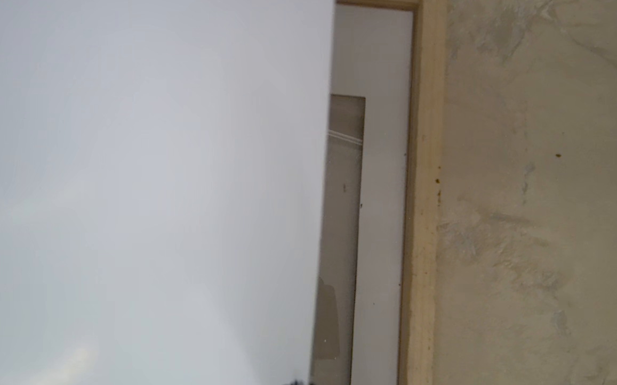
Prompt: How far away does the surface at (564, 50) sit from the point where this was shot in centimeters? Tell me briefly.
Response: About 23.7 centimeters from the camera.

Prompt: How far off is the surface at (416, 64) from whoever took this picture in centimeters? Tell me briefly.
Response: It's about 21.5 centimeters away.

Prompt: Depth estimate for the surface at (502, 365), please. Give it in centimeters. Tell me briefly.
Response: Estimated at 21.1 centimeters.

